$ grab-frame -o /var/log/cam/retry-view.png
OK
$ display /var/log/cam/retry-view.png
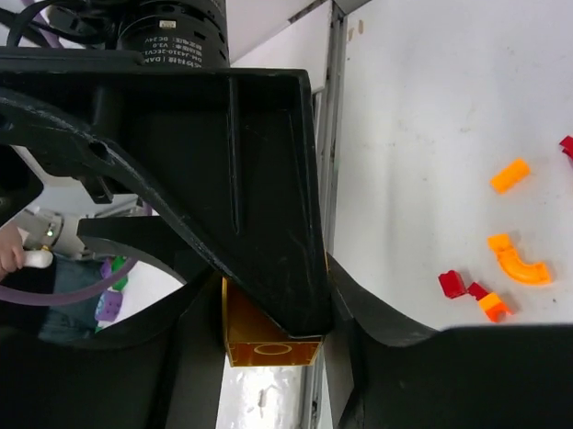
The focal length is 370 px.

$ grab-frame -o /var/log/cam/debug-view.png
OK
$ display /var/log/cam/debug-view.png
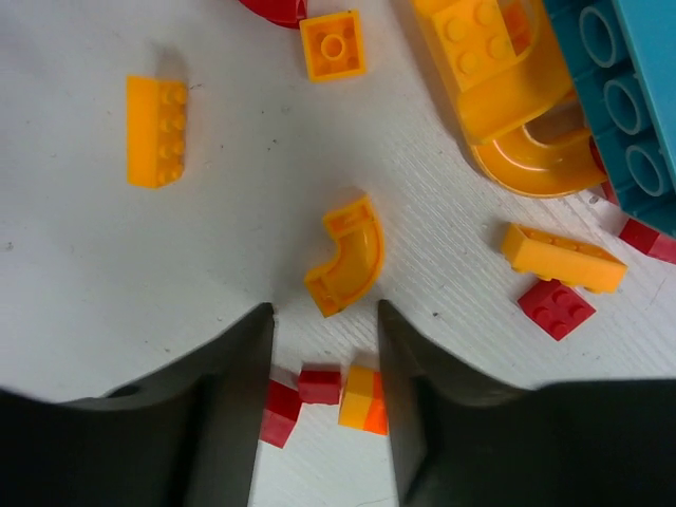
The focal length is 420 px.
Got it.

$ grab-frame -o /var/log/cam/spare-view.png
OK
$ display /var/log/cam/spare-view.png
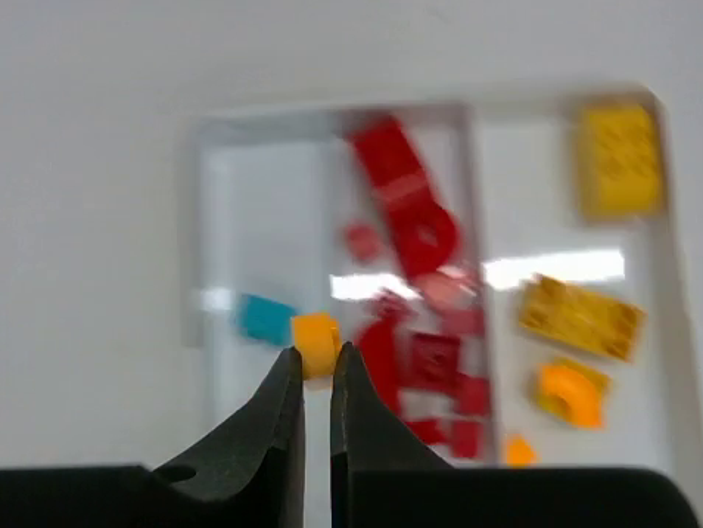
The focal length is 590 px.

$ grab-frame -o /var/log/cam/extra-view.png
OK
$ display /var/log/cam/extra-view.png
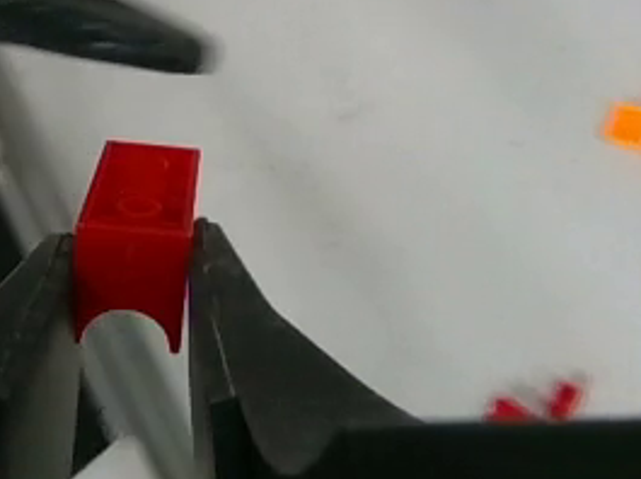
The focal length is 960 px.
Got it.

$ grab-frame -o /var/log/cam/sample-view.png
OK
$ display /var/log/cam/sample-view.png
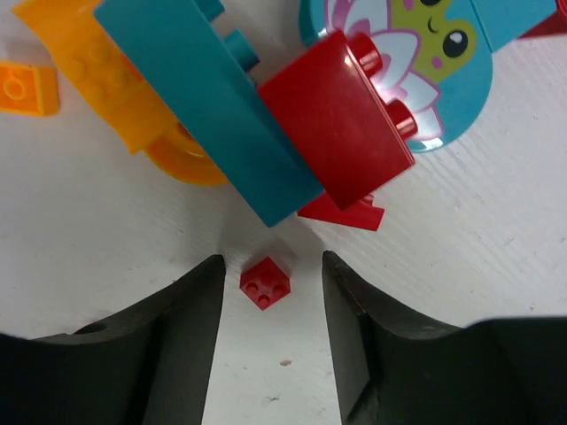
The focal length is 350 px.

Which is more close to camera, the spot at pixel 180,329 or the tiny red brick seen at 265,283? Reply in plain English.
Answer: The spot at pixel 180,329 is the nearer one.
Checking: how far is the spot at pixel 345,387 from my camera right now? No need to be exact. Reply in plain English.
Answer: The depth is 4 inches.
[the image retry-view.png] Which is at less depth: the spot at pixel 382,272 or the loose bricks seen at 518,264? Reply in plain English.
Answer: Pretty sure it's the loose bricks seen at 518,264.
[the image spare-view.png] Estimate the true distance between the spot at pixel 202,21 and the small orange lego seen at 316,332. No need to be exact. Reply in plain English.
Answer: 12 inches or so.
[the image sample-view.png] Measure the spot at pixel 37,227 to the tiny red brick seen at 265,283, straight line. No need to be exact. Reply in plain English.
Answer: 4 inches or so.
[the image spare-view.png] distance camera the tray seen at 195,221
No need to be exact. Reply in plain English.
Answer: Maybe 15 inches.
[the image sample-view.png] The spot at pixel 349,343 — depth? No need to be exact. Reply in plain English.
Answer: Its depth is about 3 inches.
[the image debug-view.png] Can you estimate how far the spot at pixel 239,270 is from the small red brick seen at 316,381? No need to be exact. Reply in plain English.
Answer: Best guess: 2 inches.
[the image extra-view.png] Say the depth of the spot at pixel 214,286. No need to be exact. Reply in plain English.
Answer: Close to 4 inches.
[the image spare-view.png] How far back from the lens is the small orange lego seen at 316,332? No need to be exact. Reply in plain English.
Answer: I'd estimate 6 inches.
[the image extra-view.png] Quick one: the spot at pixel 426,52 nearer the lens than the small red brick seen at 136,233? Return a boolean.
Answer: False
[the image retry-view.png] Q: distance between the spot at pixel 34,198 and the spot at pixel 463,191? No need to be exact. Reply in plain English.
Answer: ~14 inches
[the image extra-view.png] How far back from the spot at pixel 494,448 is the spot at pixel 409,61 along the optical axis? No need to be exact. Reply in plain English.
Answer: by 17 inches
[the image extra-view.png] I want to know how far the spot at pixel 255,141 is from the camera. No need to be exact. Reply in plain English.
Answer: About 20 inches.
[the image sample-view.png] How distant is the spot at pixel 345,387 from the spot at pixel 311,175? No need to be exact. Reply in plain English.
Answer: Somewhere around 2 inches.
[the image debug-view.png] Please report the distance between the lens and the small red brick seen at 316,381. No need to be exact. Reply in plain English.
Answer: 6 inches from the camera.
